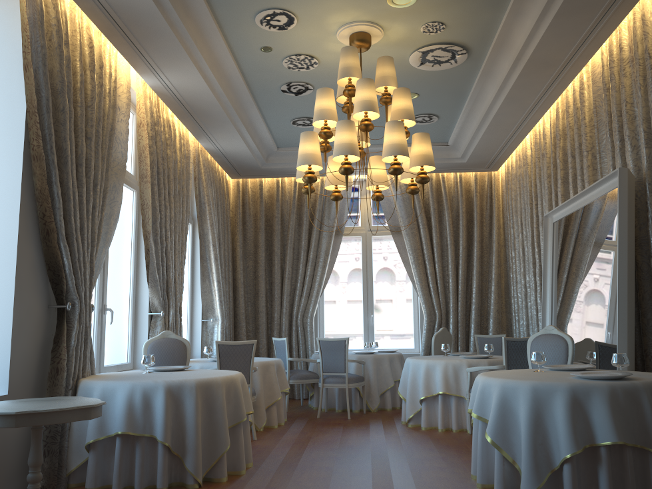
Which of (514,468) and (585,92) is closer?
(514,468)

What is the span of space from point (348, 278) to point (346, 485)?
42.8 feet

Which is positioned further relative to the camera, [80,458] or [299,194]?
[299,194]

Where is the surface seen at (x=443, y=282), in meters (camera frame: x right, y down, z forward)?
(2.14, 0.68, 10.72)

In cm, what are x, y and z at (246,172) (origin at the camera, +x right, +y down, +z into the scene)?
(-144, -130, 1075)

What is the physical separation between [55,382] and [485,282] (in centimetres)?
789

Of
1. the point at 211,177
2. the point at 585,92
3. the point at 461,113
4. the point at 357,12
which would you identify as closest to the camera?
the point at 357,12

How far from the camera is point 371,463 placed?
17.7 feet

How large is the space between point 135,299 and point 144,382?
285 centimetres

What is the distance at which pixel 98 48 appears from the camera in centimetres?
587

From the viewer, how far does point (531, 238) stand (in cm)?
908

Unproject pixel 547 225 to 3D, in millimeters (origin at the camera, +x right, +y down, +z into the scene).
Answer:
(2812, -241, 7477)

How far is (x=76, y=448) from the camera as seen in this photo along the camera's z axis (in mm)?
4736

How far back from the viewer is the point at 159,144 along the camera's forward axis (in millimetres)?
7377

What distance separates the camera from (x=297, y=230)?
11.1 meters

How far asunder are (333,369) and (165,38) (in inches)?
190

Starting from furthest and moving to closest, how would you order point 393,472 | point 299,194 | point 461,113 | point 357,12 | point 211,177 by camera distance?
point 299,194 > point 211,177 > point 461,113 > point 357,12 > point 393,472

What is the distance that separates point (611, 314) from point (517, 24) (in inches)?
119

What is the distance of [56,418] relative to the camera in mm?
3592

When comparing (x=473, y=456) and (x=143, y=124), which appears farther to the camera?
(x=143, y=124)

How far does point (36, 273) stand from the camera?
15.9 feet

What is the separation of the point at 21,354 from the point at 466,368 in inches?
188

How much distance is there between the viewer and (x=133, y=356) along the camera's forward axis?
7258 millimetres
